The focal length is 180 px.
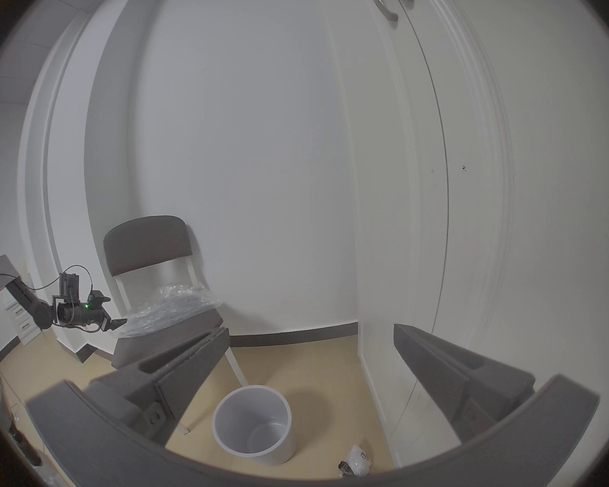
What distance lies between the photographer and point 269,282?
833mm

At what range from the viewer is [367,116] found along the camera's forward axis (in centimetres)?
30.2

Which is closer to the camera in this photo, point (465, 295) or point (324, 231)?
point (465, 295)

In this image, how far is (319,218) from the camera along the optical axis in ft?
2.492

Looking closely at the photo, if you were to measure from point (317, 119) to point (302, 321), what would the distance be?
3.145 ft

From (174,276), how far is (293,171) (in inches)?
31.48

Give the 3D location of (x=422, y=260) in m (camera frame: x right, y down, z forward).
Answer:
(0.162, 0.025, 0.217)

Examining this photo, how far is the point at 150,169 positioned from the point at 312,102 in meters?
0.836

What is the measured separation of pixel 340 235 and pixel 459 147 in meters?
0.663

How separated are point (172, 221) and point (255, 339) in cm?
74.8

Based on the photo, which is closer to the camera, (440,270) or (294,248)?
(440,270)

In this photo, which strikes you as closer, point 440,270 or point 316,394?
point 440,270

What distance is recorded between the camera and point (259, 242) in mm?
780

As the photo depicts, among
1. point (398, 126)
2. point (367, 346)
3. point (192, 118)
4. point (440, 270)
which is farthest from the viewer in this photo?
point (192, 118)

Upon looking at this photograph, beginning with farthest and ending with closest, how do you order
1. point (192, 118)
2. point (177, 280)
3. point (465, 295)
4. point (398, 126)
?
point (177, 280), point (192, 118), point (398, 126), point (465, 295)

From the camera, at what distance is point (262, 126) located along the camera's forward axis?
0.652 meters

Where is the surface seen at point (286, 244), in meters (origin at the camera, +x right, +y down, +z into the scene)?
(-0.079, 0.006, 0.786)

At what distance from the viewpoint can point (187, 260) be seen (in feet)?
2.453

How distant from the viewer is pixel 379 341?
16.41 inches

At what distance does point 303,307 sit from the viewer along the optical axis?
0.873 metres

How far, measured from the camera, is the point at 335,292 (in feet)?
2.803

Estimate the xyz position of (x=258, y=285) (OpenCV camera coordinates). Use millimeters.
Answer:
(-223, 204, 835)

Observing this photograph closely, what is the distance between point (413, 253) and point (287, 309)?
0.754 m
